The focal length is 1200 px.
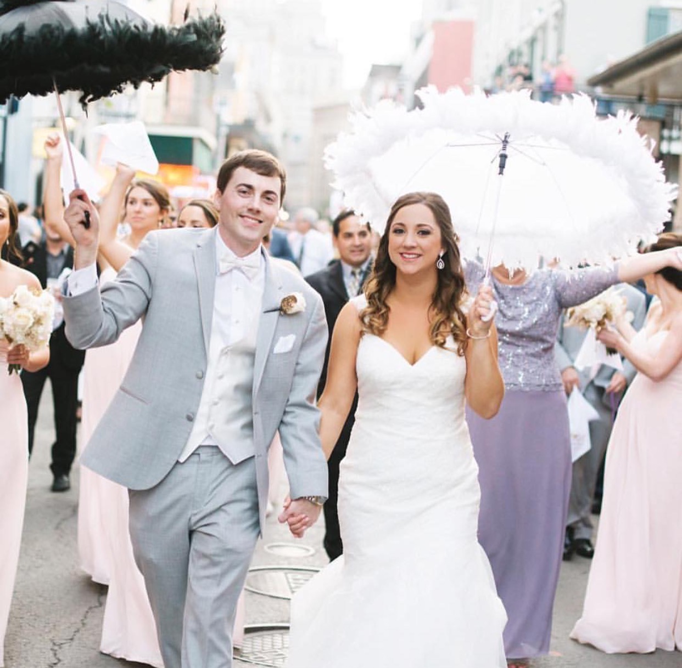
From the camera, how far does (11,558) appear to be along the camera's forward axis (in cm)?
570

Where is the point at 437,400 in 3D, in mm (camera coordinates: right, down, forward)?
(406, 277, 5020)

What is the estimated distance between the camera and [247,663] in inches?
232

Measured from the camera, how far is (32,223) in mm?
15789

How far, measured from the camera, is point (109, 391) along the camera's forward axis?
23.4ft

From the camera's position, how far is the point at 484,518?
20.5 feet

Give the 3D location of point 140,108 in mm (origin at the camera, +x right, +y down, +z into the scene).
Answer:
(-7680, -8649, 46031)

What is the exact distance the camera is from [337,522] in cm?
700

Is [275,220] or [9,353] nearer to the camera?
[275,220]

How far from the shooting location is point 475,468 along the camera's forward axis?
5.09m

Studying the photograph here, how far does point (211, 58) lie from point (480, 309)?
155cm

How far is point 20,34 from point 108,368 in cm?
369

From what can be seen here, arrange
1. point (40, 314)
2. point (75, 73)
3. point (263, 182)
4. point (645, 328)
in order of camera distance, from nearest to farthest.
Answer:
point (75, 73), point (263, 182), point (40, 314), point (645, 328)

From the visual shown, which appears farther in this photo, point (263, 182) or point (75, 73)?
point (263, 182)

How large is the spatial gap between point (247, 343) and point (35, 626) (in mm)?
2768

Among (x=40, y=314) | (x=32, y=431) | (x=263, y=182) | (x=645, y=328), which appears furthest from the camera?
(x=32, y=431)

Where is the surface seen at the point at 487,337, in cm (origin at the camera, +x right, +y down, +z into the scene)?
(60, 1, 492)

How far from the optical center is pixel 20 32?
3619 millimetres

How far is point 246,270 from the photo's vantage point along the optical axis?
4.62m

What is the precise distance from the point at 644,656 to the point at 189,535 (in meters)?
3.20

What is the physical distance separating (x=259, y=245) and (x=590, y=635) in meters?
3.25

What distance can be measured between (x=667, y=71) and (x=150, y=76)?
1159cm
